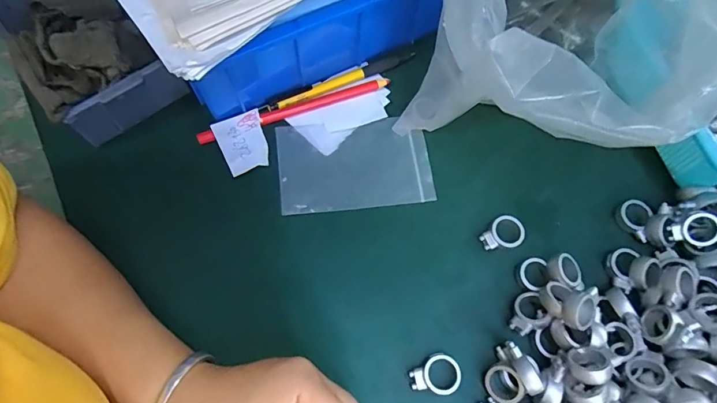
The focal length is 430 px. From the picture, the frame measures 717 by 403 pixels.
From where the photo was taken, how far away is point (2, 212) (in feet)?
0.771

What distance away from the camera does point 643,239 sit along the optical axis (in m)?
0.341

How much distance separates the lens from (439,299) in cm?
32.8

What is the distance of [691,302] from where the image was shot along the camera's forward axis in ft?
0.982

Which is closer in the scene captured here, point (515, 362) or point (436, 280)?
point (515, 362)

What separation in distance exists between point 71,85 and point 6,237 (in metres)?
0.138

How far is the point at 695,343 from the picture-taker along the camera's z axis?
0.290 meters

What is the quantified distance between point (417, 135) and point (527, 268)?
0.139 meters

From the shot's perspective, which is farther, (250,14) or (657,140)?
(250,14)

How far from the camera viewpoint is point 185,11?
286 millimetres

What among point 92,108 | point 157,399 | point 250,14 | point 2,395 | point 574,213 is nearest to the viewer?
point 2,395

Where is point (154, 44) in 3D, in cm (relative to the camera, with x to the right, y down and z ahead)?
(-13.8, -10.6, 29.1)

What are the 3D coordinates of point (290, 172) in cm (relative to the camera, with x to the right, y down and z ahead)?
(-5.6, -2.4, 35.7)

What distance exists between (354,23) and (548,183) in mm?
205

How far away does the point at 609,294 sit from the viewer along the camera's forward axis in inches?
12.52

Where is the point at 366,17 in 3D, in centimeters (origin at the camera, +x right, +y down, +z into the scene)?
(0.6, -14.3, 33.5)

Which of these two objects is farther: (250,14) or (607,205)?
(607,205)

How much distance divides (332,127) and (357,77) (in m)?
0.054

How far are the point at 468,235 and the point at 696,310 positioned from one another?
0.534 feet

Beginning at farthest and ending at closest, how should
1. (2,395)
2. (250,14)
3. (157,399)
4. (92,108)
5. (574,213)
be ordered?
1. (574,213)
2. (92,108)
3. (250,14)
4. (157,399)
5. (2,395)

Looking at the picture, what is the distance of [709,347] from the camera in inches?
11.30

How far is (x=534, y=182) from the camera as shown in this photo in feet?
1.185

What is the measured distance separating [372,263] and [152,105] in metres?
0.226
